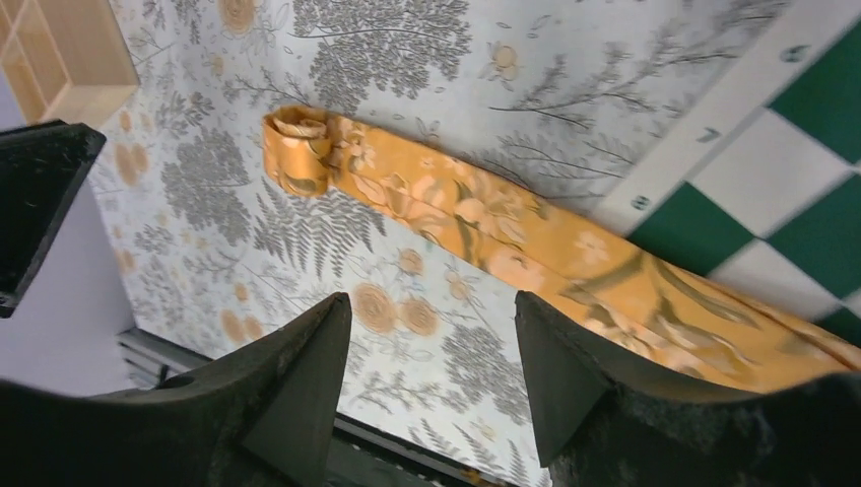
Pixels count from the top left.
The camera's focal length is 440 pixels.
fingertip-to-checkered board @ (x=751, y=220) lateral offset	right 13 cm
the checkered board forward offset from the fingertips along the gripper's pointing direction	4 cm
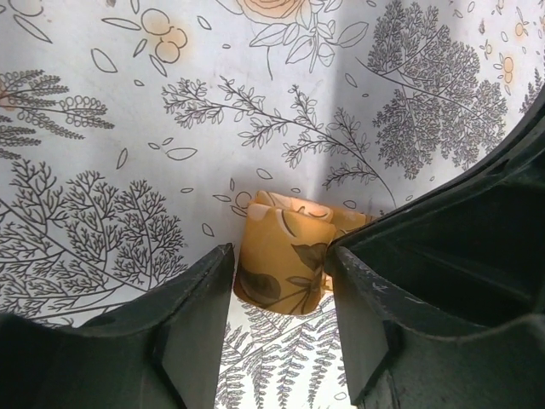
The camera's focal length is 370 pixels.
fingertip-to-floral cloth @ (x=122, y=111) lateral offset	left 5 cm
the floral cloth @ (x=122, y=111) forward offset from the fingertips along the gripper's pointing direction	2 cm
